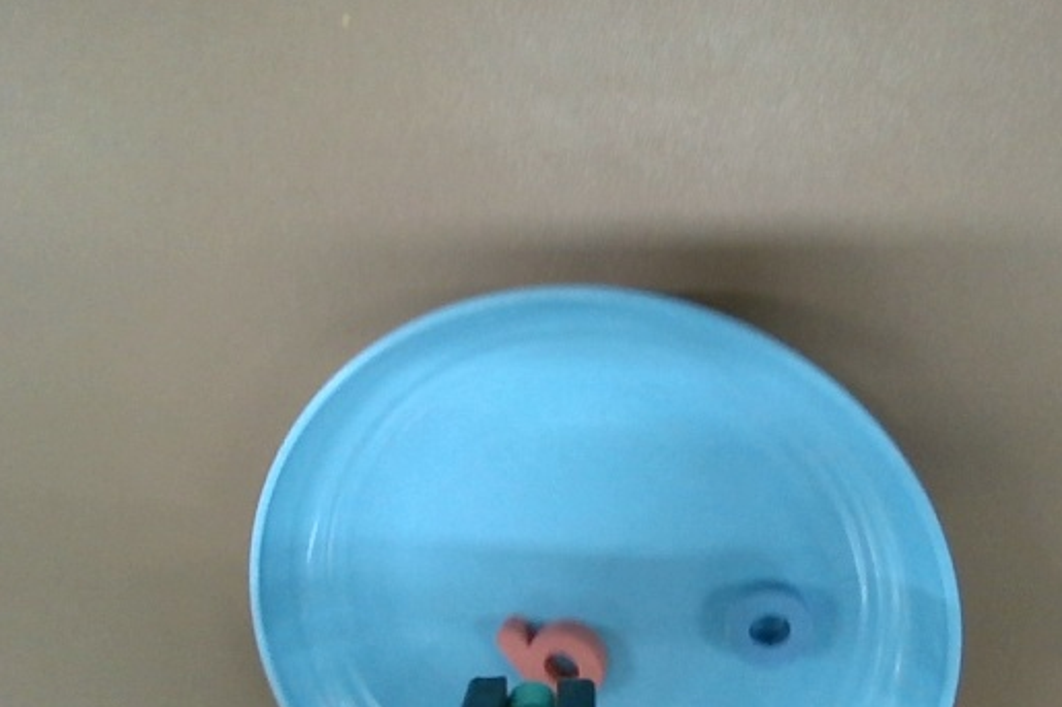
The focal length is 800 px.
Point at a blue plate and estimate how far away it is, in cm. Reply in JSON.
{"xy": [603, 456], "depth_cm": 22.5}
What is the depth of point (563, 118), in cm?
20.5
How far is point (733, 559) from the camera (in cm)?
22.9
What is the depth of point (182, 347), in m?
0.24
